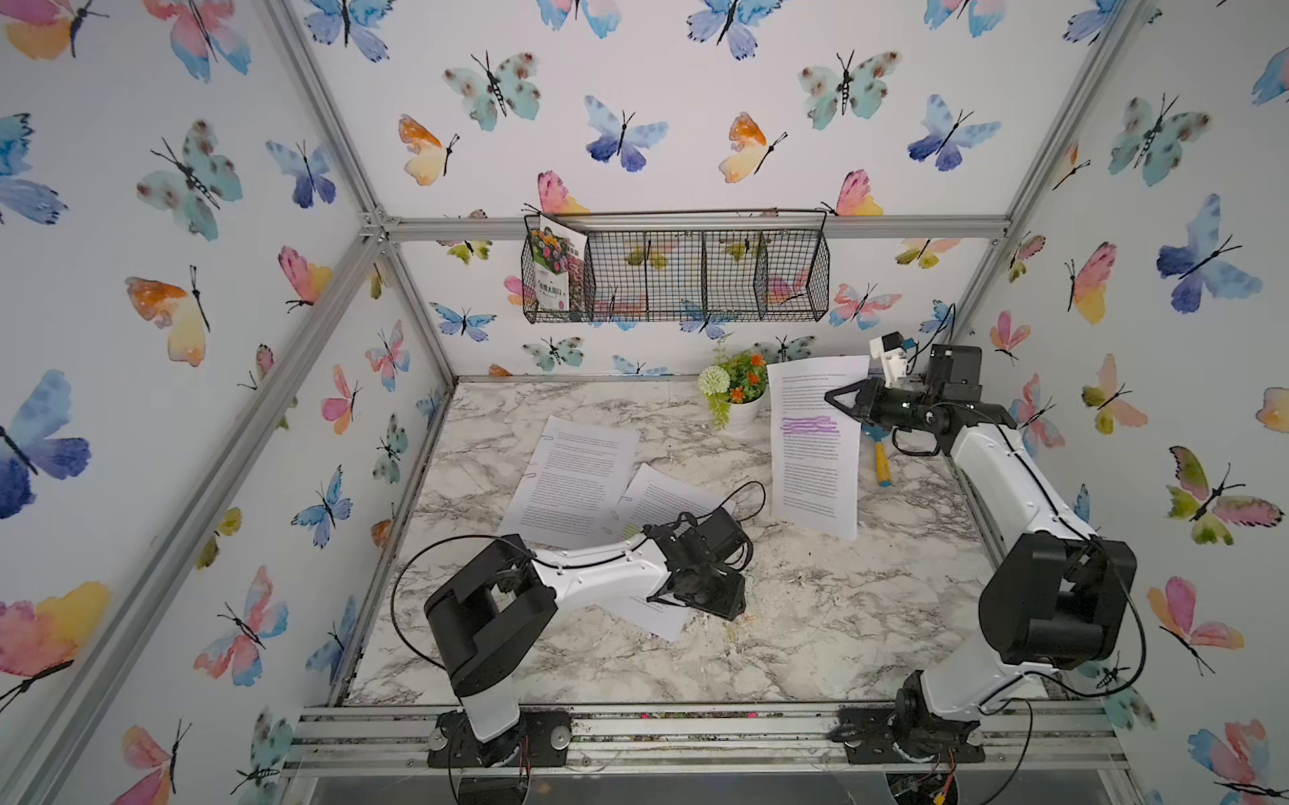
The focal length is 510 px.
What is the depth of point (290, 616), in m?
0.762
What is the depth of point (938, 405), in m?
0.652
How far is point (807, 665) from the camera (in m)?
0.823
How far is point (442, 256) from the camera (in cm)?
101.4
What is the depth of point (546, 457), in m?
1.089
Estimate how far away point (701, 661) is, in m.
0.827
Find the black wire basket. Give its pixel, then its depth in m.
(729, 263), 0.987 m
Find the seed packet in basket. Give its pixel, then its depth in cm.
(555, 249), 90.1 cm
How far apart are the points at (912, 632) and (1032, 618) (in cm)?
43.5
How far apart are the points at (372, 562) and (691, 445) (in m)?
0.674
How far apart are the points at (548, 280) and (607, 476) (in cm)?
40.3
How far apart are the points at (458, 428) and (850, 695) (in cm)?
93.7
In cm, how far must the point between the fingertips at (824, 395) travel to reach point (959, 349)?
22.3
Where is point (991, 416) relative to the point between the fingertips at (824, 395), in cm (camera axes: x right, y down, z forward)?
13.4, 4.0, -22.6
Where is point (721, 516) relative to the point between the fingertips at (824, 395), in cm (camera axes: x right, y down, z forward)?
-19.1, 17.4, -15.8
